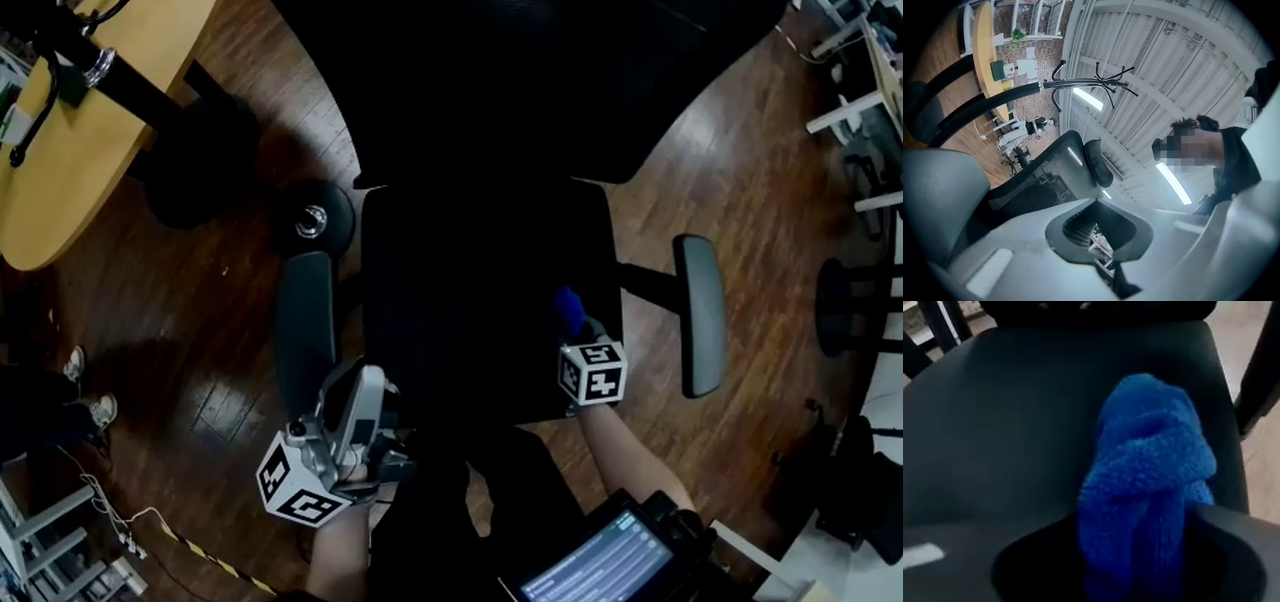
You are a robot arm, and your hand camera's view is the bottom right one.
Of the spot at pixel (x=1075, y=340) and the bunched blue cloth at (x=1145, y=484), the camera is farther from the spot at pixel (x=1075, y=340).
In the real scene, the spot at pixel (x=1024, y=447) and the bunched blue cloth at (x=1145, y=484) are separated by 161 millimeters, point to point.
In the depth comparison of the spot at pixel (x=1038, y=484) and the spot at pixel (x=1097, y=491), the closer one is the spot at pixel (x=1097, y=491).
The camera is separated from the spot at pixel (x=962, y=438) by 230 millimeters.
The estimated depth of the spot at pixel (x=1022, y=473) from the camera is 192 millimeters.
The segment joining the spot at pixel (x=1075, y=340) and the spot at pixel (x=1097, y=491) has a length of 302 millimeters.
